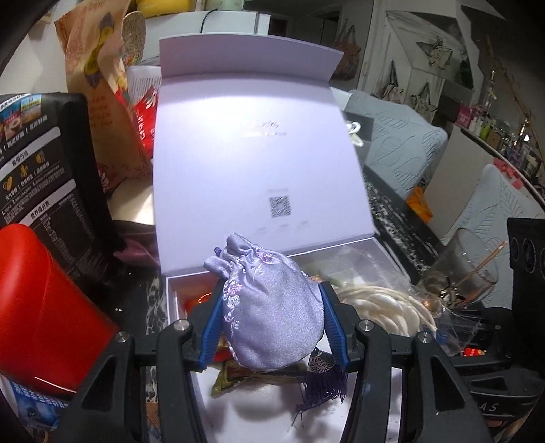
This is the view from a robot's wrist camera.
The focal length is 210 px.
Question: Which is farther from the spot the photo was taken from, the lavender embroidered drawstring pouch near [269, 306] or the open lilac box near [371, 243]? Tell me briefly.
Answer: It would be the open lilac box.

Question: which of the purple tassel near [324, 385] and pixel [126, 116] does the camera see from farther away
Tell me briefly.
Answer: Pixel [126, 116] is farther.

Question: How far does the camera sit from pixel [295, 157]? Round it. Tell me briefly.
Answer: Roughly 20 centimetres.

